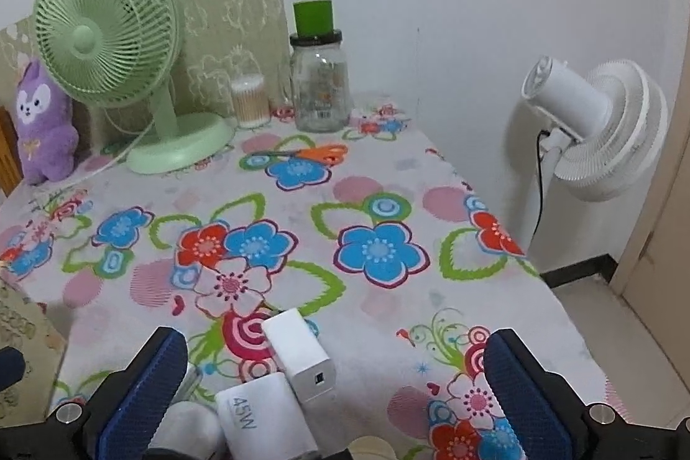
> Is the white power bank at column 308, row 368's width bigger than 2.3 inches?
no
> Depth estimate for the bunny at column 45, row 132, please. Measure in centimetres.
47.3
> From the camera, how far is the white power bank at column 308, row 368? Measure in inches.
8.0
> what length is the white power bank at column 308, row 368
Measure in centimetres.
5.7
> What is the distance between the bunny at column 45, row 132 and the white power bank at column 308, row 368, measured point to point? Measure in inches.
22.5
